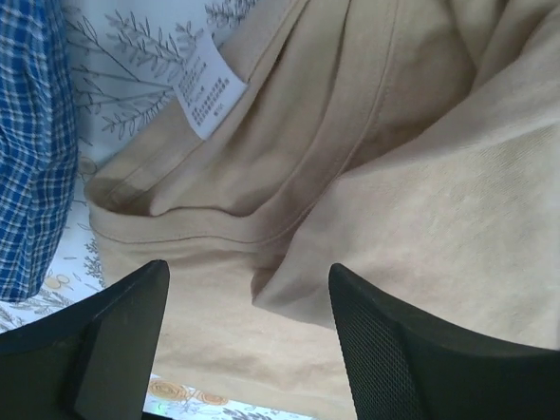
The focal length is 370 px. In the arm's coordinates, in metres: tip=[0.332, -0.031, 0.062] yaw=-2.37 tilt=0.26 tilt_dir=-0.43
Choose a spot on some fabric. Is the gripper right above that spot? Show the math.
Fabric: pixel (14, 129)
Spot straight below the gripper: (254, 215)
Error right in the image ≈ -0.091 m
Error up in the image ≈ 0.048 m
Image right, in the arm's axes = (cos(yaw), sin(yaw)) = (cos(-2.37), sin(-2.37)) = (-0.717, -0.697)
Image up, in the arm's axes = (-sin(yaw), cos(yaw)) = (0.697, -0.717)
Move = error right × image right + error up × image up = -0.091 × (-0.717, -0.697) + 0.048 × (0.697, -0.717) = (0.099, 0.029) m
Goal = tip + move = (0.332, -0.031) + (0.099, 0.029) = (0.431, -0.002) m
Distance to move = √(0.099² + 0.029²) = 0.103 m
Lined up (within 0.02 m)? 0.103 ≥ 0.02, so no
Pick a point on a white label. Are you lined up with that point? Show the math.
White label: pixel (209, 88)
Spot straight below the gripper: (254, 215)
Error right in the image ≈ -0.016 m
Error up in the image ≈ 0.062 m
Image right, in the arm's axes = (cos(yaw), sin(yaw)) = (cos(-2.37), sin(-2.37)) = (-0.717, -0.697)
Image up, in the arm's axes = (-sin(yaw), cos(yaw)) = (0.697, -0.717)
Move = error right × image right + error up × image up = -0.016 × (-0.717, -0.697) + 0.062 × (0.697, -0.717) = (0.055, -0.033) m
Goal = tip + move = (0.332, -0.031) + (0.055, -0.033) = (0.387, -0.064) m
Distance to move = √(0.055² + (-0.033)²) = 0.064 m
Lined up (within 0.02 m)? 0.064 ≥ 0.02, so no
